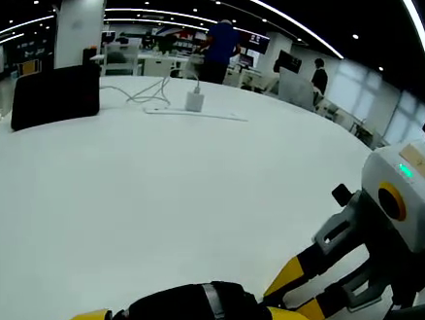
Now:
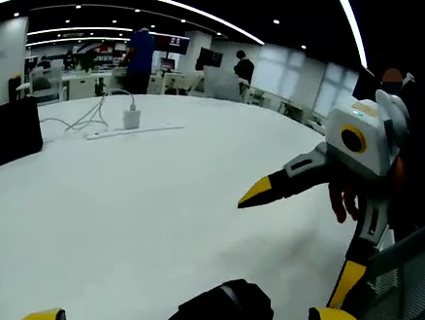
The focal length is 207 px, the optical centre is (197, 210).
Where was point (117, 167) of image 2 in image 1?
[166, 144]
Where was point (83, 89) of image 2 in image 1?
[159, 70]
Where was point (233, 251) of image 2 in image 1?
[257, 255]
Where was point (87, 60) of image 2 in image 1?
[166, 44]
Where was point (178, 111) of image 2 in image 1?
[244, 104]
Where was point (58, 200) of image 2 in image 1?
[97, 162]
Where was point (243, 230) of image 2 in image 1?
[276, 236]
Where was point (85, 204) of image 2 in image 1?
[122, 171]
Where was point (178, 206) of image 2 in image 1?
[214, 194]
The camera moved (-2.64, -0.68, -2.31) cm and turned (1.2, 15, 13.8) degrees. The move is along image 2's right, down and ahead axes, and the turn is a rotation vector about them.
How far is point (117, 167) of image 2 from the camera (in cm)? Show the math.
In image 1: (166, 144)
Lens distortion: too large to triangulate
Depth ≈ 35.0 cm
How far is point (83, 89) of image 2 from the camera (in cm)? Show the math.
In image 1: (159, 70)
Lens distortion: too large to triangulate
Depth ≈ 219.8 cm
